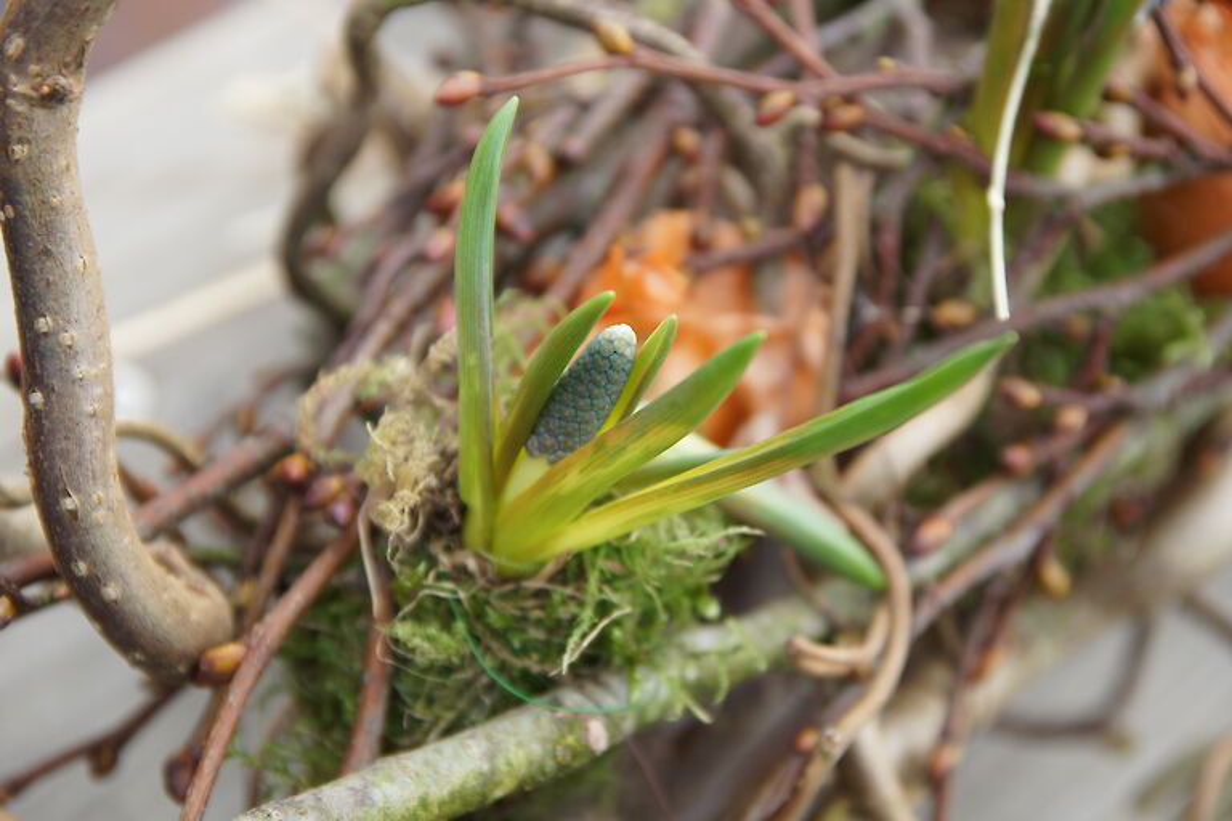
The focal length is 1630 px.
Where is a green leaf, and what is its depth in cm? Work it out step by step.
Location: (777, 454)
Opposite edges: (536, 555), (1013, 343)
Size in the image = sqrt((1013 - 536)^2 + (555 - 343)^2) = 522 px
Real size: about 7.7 cm
Distance = focal length * real size / size in the image = 1630 * 7.7 / 522 = 24.0 cm
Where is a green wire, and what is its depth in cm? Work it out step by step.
Location: (520, 691)
Opposite edges: (446, 600), (631, 711)
Size in the image = sqrt((631 - 446)^2 + (711 - 600)^2) = 216 px
Real size: about 3.5 cm
Distance = focal length * real size / size in the image = 1630 * 3.5 / 216 = 26.4 cm
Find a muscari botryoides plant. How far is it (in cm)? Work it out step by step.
Location: (603, 425)
Opposite edges: (459, 382), (936, 401)
Size in the image = sqrt((936 - 459)^2 + (401 - 382)^2) = 477 px
Real size: about 7.2 cm
Distance = focal length * real size / size in the image = 1630 * 7.2 / 477 = 24.6 cm
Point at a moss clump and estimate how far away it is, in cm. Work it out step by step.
Location: (470, 594)
Opposite edges: (259, 757), (716, 512)
Size in the image = sqrt((716 - 259)^2 + (757 - 512)^2) = 519 px
Real size: about 8.7 cm
Distance = focal length * real size / size in the image = 1630 * 8.7 / 519 = 27.3 cm
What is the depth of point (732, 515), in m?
0.282
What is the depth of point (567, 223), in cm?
36.1
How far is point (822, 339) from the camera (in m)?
0.319
